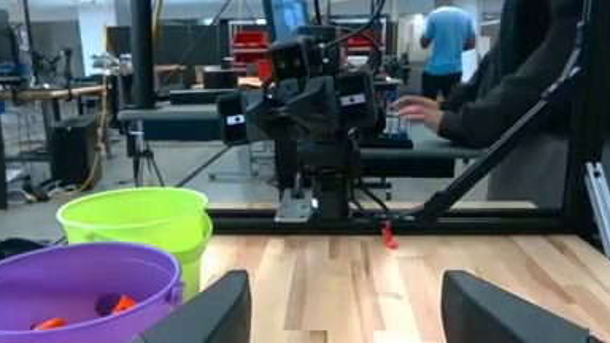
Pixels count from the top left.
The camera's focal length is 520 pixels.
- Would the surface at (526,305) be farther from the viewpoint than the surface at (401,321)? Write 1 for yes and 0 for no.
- 0
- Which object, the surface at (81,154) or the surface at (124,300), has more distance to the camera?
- the surface at (81,154)
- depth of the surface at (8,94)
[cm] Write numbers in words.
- four hundred twenty-one centimetres
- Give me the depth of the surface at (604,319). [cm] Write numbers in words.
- fifty centimetres
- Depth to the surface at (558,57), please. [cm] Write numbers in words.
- eighty-five centimetres
